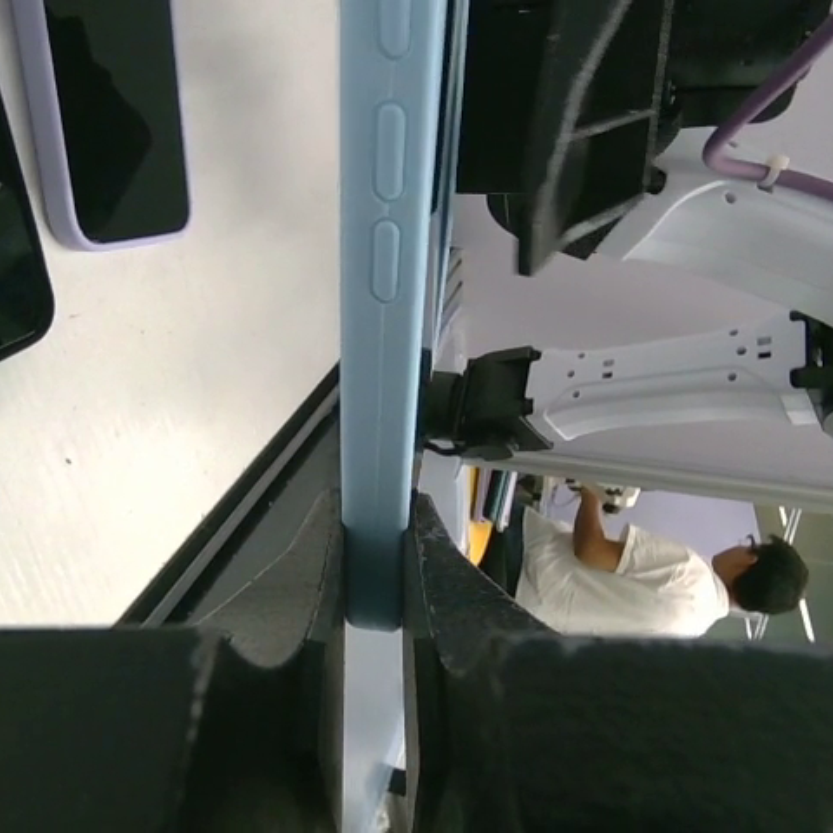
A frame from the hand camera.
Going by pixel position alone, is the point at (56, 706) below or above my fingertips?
Below.

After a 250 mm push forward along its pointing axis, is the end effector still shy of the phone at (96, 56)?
No.

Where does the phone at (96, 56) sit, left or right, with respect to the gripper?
Left.

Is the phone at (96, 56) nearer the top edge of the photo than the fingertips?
Yes.

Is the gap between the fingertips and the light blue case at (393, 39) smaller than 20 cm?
Yes.

